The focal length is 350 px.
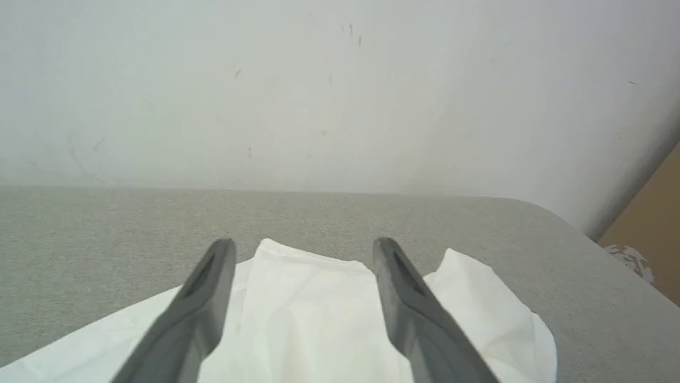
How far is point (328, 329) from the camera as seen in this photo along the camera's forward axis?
0.238 metres

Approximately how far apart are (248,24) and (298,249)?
32.9cm

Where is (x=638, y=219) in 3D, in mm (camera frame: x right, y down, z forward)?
(785, 73, 949)

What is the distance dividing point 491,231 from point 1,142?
696 mm

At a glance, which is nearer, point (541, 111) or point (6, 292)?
point (6, 292)

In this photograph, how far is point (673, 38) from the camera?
751mm

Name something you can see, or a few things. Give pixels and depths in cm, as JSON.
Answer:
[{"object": "garment", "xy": [320, 349], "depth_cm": 22.7}]

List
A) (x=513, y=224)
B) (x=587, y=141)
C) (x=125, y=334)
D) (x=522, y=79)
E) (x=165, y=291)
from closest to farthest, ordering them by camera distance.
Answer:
(x=125, y=334)
(x=165, y=291)
(x=513, y=224)
(x=522, y=79)
(x=587, y=141)

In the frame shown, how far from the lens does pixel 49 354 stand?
0.678 feet

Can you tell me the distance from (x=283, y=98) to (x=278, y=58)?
61mm

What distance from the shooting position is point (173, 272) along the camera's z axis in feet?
0.948

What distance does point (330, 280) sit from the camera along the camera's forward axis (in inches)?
11.05

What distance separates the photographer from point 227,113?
54.1cm

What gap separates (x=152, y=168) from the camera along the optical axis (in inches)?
21.69

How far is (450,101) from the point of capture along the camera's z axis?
66.2cm

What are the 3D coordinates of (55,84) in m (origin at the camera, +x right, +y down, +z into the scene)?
(-0.381, -0.144, 0.441)

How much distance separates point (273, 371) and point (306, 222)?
19.5 cm

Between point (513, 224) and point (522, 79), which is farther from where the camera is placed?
point (522, 79)
